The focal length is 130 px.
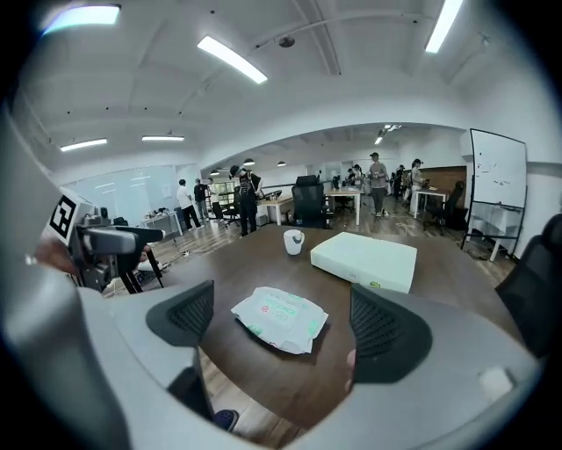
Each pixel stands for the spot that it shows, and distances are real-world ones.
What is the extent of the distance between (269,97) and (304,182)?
2.790 metres

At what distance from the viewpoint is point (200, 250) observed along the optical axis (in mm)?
2691

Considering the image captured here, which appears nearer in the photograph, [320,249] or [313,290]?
[313,290]

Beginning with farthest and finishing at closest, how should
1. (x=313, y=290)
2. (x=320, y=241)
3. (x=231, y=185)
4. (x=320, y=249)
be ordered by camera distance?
1. (x=231, y=185)
2. (x=320, y=241)
3. (x=320, y=249)
4. (x=313, y=290)

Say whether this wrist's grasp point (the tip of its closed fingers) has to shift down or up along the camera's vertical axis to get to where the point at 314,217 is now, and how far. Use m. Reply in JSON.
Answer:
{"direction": "up", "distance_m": 0.118}

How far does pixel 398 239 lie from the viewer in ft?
1.729

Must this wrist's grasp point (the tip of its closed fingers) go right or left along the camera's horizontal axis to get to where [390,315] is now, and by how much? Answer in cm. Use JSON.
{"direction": "right", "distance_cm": 5.6}

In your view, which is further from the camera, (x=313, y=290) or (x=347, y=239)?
(x=347, y=239)

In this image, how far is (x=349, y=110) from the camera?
6.810 feet

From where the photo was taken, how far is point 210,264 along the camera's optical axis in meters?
0.562

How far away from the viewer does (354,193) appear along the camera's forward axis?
258.5 cm

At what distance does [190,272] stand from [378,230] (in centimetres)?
301.5

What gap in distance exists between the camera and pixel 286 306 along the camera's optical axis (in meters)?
0.281

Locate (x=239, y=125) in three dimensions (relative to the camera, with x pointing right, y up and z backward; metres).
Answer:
(-1.273, 2.952, -3.453)

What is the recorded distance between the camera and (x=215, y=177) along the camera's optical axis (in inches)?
212.85

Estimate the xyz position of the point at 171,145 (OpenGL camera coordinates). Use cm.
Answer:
(-422.5, 295.0, -385.5)

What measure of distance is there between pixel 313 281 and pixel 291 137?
340.5 centimetres

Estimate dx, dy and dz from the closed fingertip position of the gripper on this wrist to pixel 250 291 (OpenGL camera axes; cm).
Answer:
(-8.8, -16.8, -28.1)

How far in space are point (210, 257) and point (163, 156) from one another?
5.677 m

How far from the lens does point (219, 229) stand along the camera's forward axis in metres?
3.938

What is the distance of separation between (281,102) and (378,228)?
12.305 feet

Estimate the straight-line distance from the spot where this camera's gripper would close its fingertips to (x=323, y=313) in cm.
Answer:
23.4

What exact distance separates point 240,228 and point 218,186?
252.0 cm

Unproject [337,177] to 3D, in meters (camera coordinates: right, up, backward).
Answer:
(1.846, 1.421, -4.021)

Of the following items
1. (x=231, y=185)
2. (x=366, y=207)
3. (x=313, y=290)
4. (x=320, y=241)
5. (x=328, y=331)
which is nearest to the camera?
(x=328, y=331)

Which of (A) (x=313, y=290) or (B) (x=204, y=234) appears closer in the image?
(A) (x=313, y=290)

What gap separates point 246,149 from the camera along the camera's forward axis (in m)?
3.614
